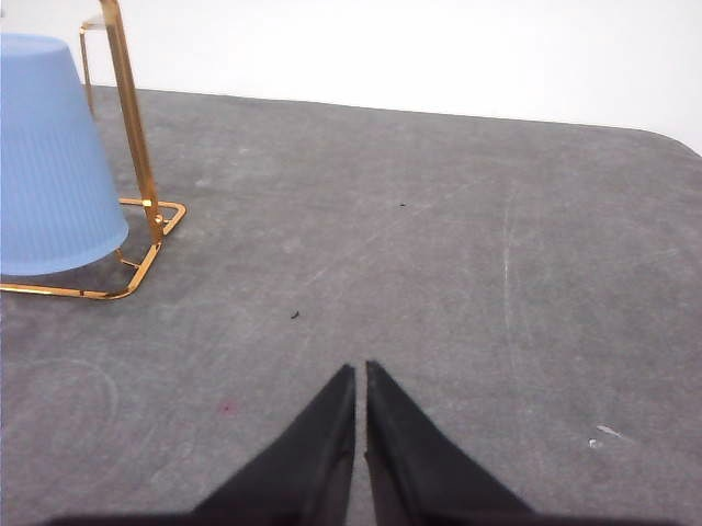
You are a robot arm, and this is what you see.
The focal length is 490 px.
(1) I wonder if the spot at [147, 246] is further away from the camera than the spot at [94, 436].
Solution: Yes
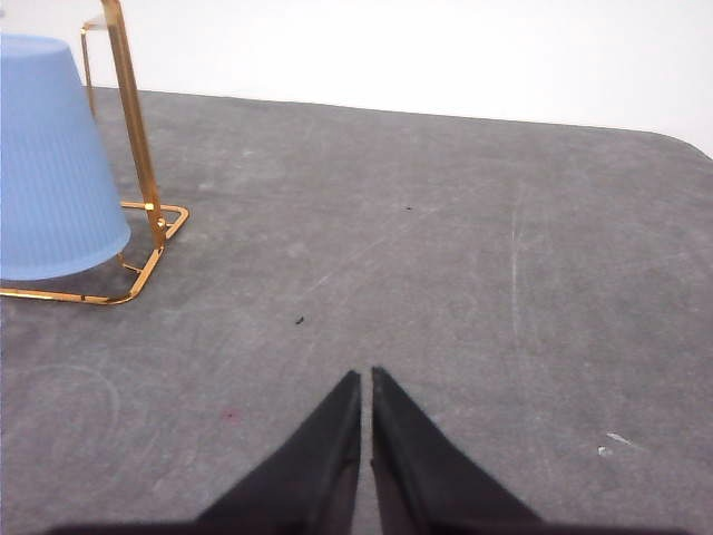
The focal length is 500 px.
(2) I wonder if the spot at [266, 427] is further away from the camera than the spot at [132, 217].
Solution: No
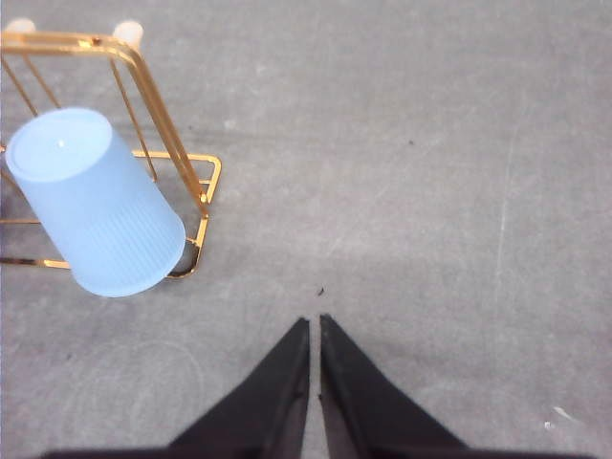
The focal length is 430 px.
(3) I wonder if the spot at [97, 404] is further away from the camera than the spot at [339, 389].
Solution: Yes
